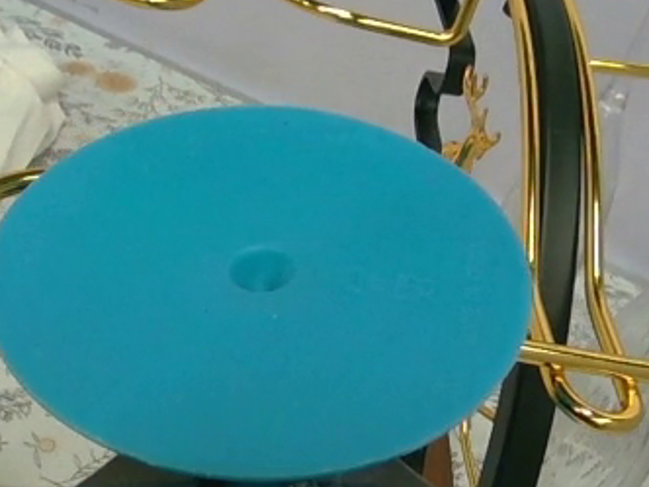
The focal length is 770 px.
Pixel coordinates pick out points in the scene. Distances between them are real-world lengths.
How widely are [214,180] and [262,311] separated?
0.028 meters

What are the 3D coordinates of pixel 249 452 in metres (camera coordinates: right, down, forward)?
(-0.008, 0.022, 0.078)

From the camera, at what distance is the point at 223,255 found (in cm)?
10.4

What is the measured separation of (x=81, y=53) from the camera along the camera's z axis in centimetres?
72.8

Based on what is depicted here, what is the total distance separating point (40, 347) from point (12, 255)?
17 mm

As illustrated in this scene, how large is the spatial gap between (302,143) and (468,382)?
0.051 m

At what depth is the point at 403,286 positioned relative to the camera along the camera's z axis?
0.329ft

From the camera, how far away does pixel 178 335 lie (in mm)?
91

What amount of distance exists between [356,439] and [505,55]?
0.580 meters

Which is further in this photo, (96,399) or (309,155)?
(309,155)

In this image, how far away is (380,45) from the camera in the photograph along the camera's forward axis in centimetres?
67.0

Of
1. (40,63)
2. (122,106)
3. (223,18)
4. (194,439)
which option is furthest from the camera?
(223,18)

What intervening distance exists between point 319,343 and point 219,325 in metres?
0.012

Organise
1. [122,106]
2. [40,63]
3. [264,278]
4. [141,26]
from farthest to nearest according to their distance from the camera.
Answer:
1. [141,26]
2. [122,106]
3. [40,63]
4. [264,278]

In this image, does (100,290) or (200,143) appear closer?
(100,290)

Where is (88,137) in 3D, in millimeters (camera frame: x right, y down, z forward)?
(-194, -87, 619)

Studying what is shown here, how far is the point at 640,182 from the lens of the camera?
2.055 feet

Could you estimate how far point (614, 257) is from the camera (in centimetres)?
66.2

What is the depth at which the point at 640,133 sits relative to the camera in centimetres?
60.8

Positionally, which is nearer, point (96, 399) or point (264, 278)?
point (96, 399)

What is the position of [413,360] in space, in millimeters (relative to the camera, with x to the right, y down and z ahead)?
(10, 14, 90)

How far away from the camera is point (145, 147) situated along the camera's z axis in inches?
4.71
